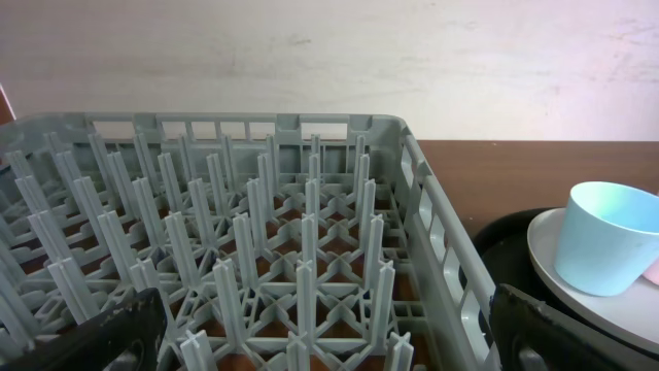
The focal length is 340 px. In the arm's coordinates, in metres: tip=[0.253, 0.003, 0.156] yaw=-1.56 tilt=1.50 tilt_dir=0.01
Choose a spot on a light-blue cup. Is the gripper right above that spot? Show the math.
Light-blue cup: at (608, 253)
Going straight down, the gripper lands: below the image
Error right in the image ≈ 0.232 m
Error up in the image ≈ 0.143 m
Image right, in the arm's axes = (cos(yaw), sin(yaw)) = (cos(-1.56), sin(-1.56)) = (0.011, -1.000)
Image up, in the arm's axes = (-sin(yaw), cos(yaw)) = (1.000, 0.011)
Move = error right × image right + error up × image up = 0.232 × (0.011, -1.000) + 0.143 × (1.000, 0.011) = (0.146, -0.230) m
New position = tip + move = (0.253, 0.003) + (0.146, -0.230) = (0.399, -0.227) m
Distance to move = √(0.146² + (-0.230)²) = 0.272 m
Lined up (within 0.02 m)? 0.272 ≥ 0.02, so no
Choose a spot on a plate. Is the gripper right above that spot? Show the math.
Plate: at (623, 313)
Going straight down, the gripper lands: below the image
Error right in the image ≈ 0.260 m
Error up in the image ≈ 0.129 m
Image right, in the arm's axes = (cos(yaw), sin(yaw)) = (cos(-1.56), sin(-1.56)) = (0.011, -1.000)
Image up, in the arm's axes = (-sin(yaw), cos(yaw)) = (1.000, 0.011)
Move = error right × image right + error up × image up = 0.260 × (0.011, -1.000) + 0.129 × (1.000, 0.011) = (0.132, -0.259) m
New position = tip + move = (0.253, 0.003) + (0.132, -0.259) = (0.385, -0.256) m
Distance to move = √(0.132² + (-0.259)²) = 0.291 m
Lined up (within 0.02 m)? 0.291 ≥ 0.02, so no
